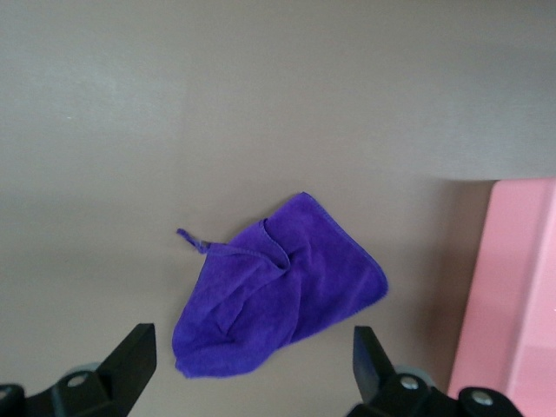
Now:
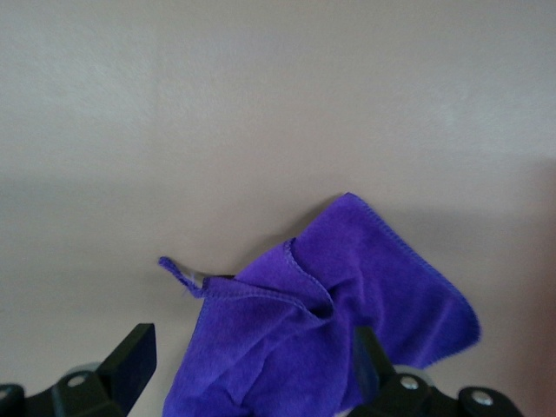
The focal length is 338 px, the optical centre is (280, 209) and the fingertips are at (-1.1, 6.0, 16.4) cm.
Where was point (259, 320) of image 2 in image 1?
[241, 269]
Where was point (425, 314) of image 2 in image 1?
[352, 276]
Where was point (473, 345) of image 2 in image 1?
[383, 298]
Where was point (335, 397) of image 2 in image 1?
[289, 326]
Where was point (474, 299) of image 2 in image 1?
[386, 267]
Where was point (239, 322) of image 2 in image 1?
[228, 272]
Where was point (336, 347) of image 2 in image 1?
[292, 293]
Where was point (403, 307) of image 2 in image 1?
[338, 271]
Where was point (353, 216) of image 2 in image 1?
[305, 207]
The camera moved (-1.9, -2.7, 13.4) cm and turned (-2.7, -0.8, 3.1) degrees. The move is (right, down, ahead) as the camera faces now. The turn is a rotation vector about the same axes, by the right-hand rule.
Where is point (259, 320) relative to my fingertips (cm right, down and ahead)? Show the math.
Match in image 1: (241, 269)
Lens distortion: small
Corrected for the turn = (241, 269) rotated by (2.7, 0.8, -3.1) degrees = (249, 254)
Shift in y = 254 - 320 = -66 px
Pixels from centre = 254 - 209 = 45 px
Depth = (focal length * move down - pixels from centre * move ahead) / shift = (338 * (-2.7) - 45 * 13.4) / (-66) = (-912.6 - 603) / (-66) = -1515.6 / (-66) = 23.0 cm
Right of the camera = (x - centre x) * depth / focal length = (259 - 280) * 23.0 / 338 = -1.4 cm
Down from the camera = (y - centre y) * depth / focal length = (320 - 209) * 23.0 / 338 = 7.6 cm
Offset = (right, down, depth) - fingertips = (-1.4, 7.6, 23.0) - (-1.1, 6.0, 16.4) = (-0.3, 1.6, 6.6) cm
Would closing now pinch that exact spot? no
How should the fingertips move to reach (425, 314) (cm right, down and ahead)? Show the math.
Match in image 1: (352, 276)
Lens distortion: small
Corrected for the turn = (352, 276) rotated by (2.7, 0.8, -3.1) degrees = (359, 256)
Shift in x = 359 - 425 = -66 px
Pixels from centre = 359 - 280 = 79 px
Depth = (focal length * move right - pixels from centre * move ahead) / shift = (338 * (-1.9) - 79 * 13.4) / (-66) = (-642.2 - 1058.6) / (-66) = -1700.8 / (-66) = 25.8 cm
Right of the camera = (x - centre x) * depth / focal length = (425 - 280) * 25.8 / 338 = 11.1 cm
Down from the camera = (y - centre y) * depth / focal length = (314 - 209) * 25.8 / 338 = 8.0 cm
Offset = (right, down, depth) - fingertips = (11.1, 8.0, 25.8) - (-1.1, 6.0, 16.4) = (12.2, 2.0, 9.4) cm
Would closing now pinch that exact spot? no
